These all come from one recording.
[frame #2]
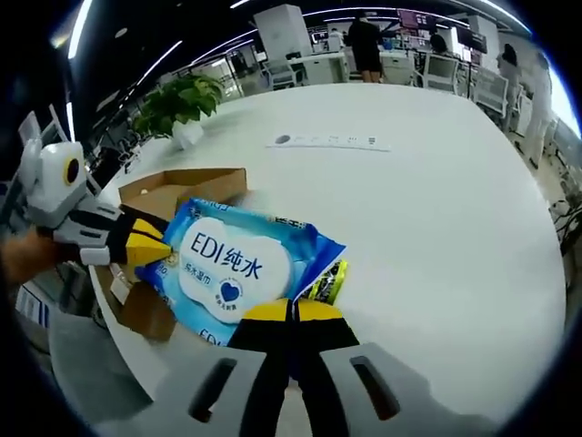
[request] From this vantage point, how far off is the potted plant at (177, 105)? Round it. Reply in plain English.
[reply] Along the camera's viewing axis, the potted plant at (177, 105) is 20 inches out.
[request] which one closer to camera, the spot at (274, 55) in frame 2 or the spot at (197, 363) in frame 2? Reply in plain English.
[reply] Of the spot at (274, 55) in frame 2 and the spot at (197, 363) in frame 2, the one in front from the camera's view is the spot at (197, 363) in frame 2.
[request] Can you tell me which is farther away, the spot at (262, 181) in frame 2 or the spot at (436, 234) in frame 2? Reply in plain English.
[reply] For the spot at (262, 181) in frame 2 versus the spot at (436, 234) in frame 2, the deeper object is the spot at (262, 181) in frame 2.
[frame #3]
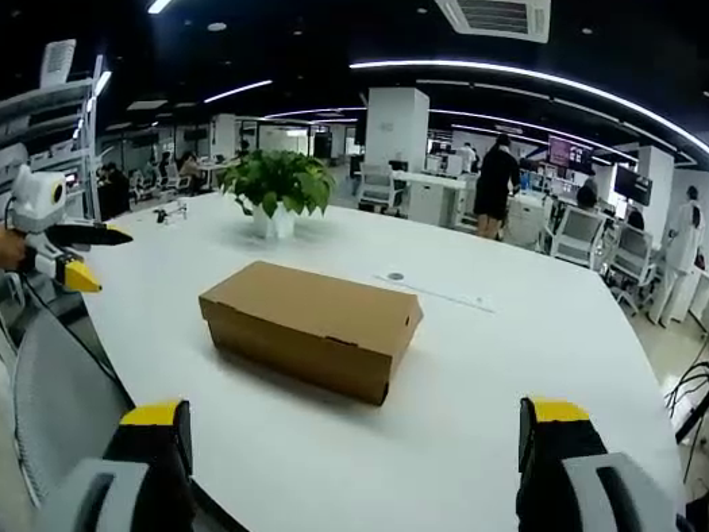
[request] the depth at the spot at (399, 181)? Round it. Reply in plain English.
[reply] Measured from the camera, the spot at (399, 181) is 139 inches away.
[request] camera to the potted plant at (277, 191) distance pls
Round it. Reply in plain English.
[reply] The scene depth at the potted plant at (277, 191) is 32 inches.
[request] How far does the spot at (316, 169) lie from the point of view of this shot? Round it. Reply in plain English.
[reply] The spot at (316, 169) has a depth from the camera of 35 inches.
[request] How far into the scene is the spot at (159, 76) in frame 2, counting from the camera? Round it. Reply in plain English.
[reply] From where the picture was taken, the spot at (159, 76) in frame 2 is about 152 inches away.
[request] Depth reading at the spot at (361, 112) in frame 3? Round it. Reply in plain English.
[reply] Along the camera's viewing axis, the spot at (361, 112) in frame 3 is 212 inches out.
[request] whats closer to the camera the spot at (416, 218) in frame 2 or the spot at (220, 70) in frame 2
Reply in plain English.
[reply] Comparing how far the spot at (416, 218) in frame 2 and the spot at (220, 70) in frame 2 are from the camera, the nearer is the spot at (416, 218) in frame 2.
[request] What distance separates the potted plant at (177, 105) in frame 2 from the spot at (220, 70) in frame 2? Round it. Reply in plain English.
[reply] A straight line from the potted plant at (177, 105) in frame 2 to the spot at (220, 70) in frame 2 would be 236 inches long.
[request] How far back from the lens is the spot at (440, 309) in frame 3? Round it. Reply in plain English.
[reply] The distance between the camera and the spot at (440, 309) in frame 3 comes out to 22 inches.
